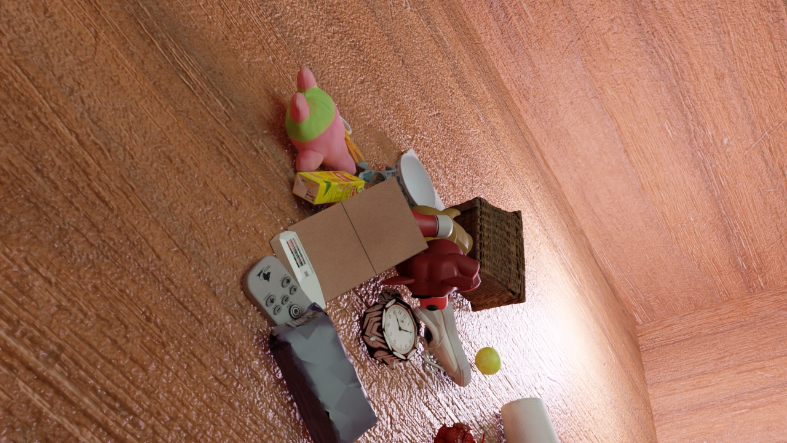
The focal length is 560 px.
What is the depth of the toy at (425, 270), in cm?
104.0
